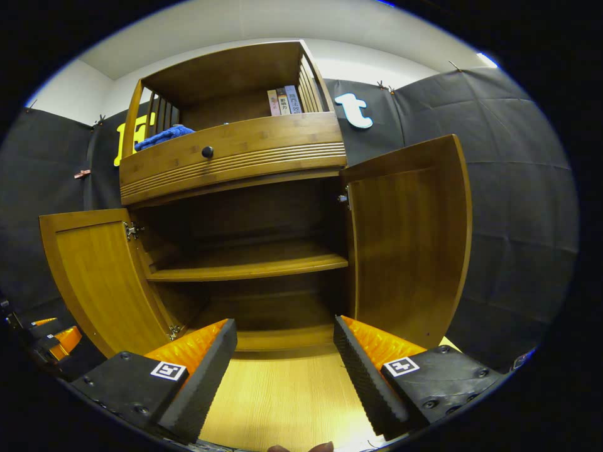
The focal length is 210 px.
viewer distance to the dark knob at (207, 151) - 35 centimetres
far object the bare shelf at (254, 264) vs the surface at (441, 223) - The bare shelf at (254, 264)
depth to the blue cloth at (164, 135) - 38 centimetres
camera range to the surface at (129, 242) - 37 centimetres
